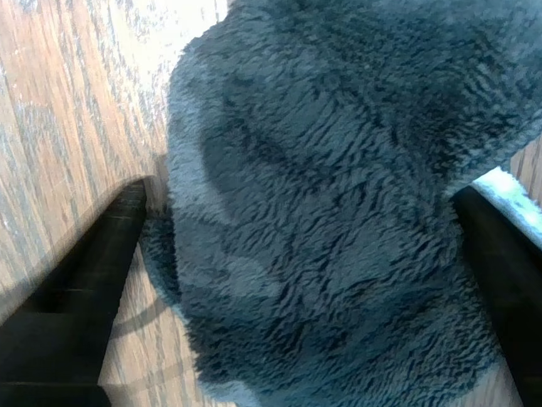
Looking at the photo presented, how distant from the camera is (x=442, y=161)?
0.336ft

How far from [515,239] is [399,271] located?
28mm

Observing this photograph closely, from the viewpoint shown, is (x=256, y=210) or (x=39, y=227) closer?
(x=256, y=210)

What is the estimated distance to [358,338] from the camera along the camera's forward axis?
0.118 m

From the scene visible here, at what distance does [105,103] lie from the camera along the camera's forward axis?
5.31 inches

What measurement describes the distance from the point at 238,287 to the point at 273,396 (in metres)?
0.036

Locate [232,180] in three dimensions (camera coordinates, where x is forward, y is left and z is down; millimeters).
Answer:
(102, 10, -6)

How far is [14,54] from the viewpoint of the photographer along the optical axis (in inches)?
5.15

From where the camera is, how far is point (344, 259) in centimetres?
10.8

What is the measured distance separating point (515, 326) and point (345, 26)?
77 mm

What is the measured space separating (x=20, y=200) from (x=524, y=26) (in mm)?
165

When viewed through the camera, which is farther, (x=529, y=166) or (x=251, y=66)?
(x=529, y=166)

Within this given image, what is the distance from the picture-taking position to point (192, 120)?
10.1 cm

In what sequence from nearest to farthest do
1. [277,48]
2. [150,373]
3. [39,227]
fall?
1. [277,48]
2. [39,227]
3. [150,373]

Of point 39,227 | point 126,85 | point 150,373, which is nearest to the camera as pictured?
point 126,85

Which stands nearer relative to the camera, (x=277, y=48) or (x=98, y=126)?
(x=277, y=48)

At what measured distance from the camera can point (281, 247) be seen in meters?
0.107

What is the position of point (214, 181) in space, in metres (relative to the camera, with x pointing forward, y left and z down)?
(0.103, 0.014, -0.005)

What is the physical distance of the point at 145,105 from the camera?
13.5 centimetres

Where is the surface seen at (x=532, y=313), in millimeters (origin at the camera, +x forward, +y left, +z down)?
(83, -53, 22)

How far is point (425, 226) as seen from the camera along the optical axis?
0.342 feet

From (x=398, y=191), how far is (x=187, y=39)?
0.254ft
